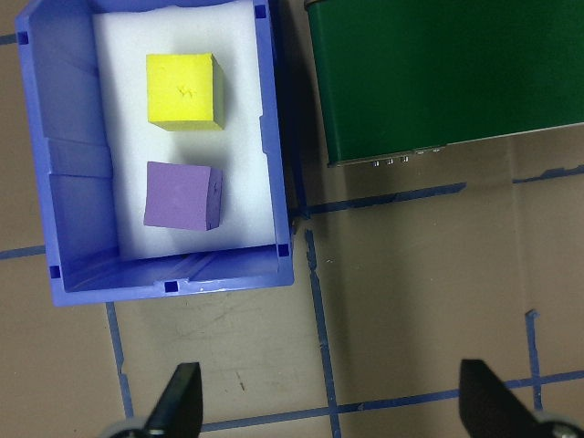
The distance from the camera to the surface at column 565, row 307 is 48.6 cm.
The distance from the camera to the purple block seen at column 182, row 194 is 39.3 cm.
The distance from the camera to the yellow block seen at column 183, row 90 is 38.3 cm.
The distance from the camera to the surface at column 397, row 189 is 47.8 cm.
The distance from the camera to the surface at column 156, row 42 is 43.8 cm.
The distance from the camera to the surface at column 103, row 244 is 42.3 cm.
